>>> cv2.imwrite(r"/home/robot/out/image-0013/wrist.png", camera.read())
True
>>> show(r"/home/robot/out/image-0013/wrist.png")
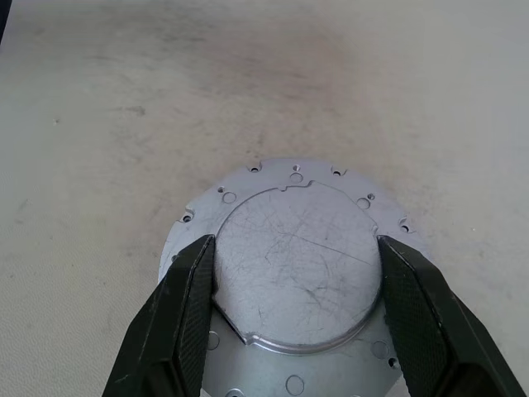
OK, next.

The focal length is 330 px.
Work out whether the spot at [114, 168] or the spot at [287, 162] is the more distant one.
The spot at [114, 168], it's more distant.
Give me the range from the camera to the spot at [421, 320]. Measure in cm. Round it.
Roughly 7 cm.
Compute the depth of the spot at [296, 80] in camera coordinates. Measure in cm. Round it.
It's roughly 21 cm from the lens.
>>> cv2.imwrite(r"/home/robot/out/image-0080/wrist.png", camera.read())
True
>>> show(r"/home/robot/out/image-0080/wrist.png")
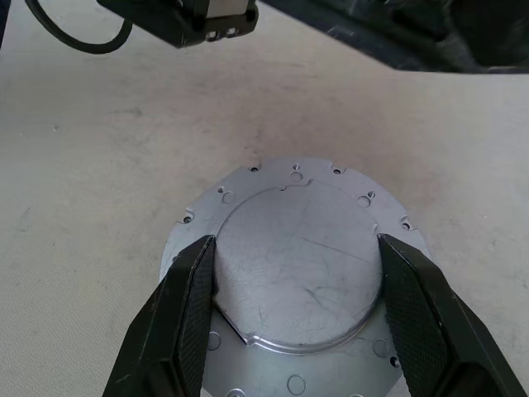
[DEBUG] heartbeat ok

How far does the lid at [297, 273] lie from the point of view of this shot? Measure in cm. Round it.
It's about 10 cm away.
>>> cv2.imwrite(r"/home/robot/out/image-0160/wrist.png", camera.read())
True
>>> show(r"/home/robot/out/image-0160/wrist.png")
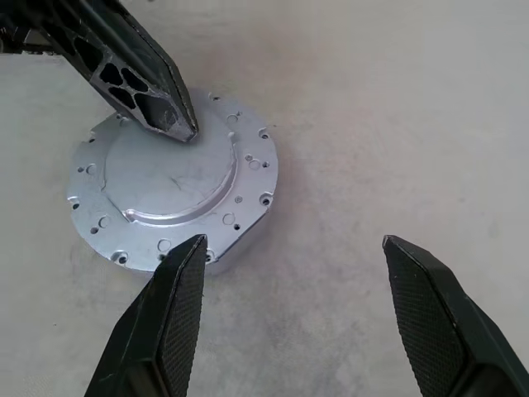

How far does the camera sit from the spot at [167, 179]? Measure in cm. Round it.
Somewhere near 14 cm.
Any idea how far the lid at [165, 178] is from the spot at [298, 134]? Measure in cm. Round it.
The distance is about 10 cm.
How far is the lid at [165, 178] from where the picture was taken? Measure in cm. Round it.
Approximately 14 cm.
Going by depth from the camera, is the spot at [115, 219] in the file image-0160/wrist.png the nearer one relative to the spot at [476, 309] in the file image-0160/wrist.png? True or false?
False.
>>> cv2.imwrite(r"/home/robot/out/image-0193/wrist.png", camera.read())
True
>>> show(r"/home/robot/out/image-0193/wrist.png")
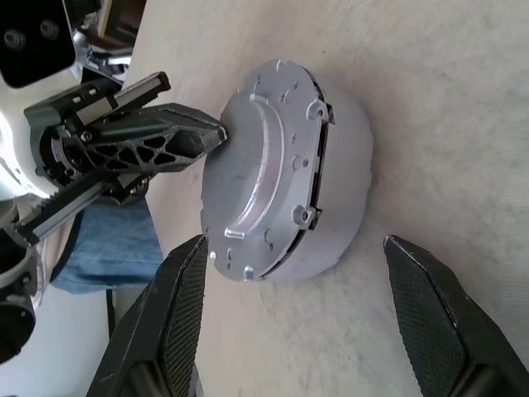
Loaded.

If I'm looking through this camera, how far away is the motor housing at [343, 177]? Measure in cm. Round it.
11 cm.
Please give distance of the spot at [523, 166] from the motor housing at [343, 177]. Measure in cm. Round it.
The distance is about 5 cm.
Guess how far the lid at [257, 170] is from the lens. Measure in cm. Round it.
Estimated at 12 cm.
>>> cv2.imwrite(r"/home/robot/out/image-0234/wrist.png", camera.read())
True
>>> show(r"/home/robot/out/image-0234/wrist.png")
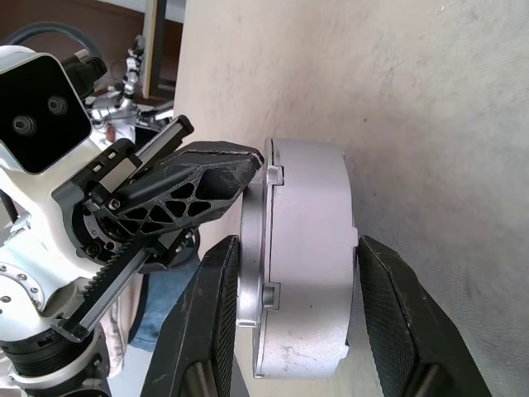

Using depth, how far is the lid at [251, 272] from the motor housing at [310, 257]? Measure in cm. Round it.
Approximately 2 cm.
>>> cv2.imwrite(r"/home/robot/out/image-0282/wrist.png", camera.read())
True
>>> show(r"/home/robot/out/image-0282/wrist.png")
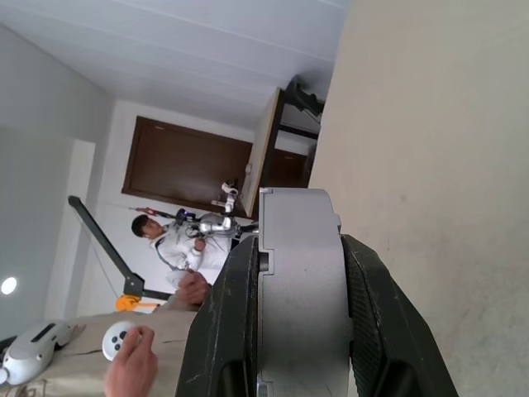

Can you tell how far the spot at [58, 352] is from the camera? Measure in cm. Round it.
Looks like 74 cm.
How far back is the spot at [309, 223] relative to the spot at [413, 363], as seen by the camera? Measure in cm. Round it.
3 cm more distance.
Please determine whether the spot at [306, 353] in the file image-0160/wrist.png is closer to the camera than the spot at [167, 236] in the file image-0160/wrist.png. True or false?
False.
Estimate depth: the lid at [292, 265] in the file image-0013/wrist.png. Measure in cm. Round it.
It's 10 cm away.
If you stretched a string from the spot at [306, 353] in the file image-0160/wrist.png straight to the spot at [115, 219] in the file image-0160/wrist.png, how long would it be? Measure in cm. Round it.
My estimate is 11 cm.
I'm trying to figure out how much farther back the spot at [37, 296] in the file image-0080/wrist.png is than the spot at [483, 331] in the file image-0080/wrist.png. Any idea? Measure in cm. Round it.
Around 6 cm deeper.
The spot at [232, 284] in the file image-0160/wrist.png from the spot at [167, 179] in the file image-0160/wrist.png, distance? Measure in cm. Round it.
Roughly 7 cm.
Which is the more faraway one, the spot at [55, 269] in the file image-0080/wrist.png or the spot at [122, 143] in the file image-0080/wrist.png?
That's the spot at [122, 143] in the file image-0080/wrist.png.
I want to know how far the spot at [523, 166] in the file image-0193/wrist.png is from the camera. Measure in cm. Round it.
Looks like 8 cm.
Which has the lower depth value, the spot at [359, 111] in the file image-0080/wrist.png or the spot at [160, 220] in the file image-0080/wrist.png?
Should be the spot at [160, 220] in the file image-0080/wrist.png.
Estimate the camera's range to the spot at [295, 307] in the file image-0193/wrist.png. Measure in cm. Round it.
Roughly 15 cm.
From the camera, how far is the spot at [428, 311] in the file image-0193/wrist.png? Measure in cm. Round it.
Depth: 8 cm.
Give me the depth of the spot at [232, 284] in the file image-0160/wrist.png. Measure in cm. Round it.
The camera is 17 cm from the spot at [232, 284] in the file image-0160/wrist.png.
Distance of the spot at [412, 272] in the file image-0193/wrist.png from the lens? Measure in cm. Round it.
That's 8 cm.
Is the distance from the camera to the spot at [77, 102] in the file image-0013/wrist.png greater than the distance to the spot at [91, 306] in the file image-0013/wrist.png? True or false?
True.
